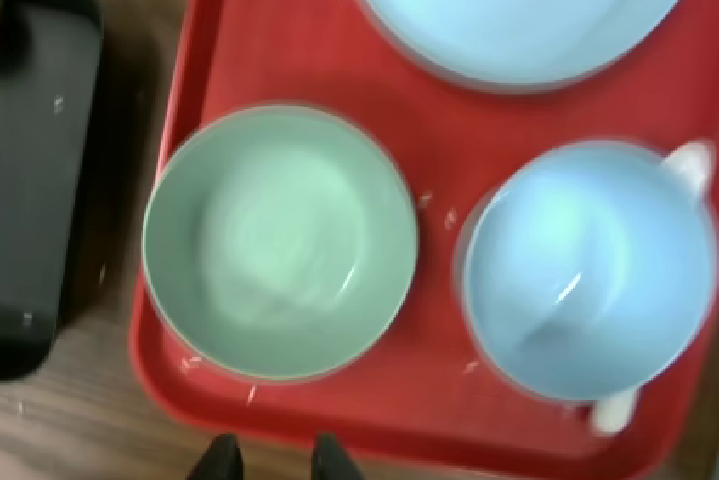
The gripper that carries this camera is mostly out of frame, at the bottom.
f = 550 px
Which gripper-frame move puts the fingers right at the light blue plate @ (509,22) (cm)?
right 11.4 / up 6.0 / forward 22.8
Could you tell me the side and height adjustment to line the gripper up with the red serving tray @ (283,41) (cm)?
right 0.1 / up 5.2
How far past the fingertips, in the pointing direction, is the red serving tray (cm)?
22.3
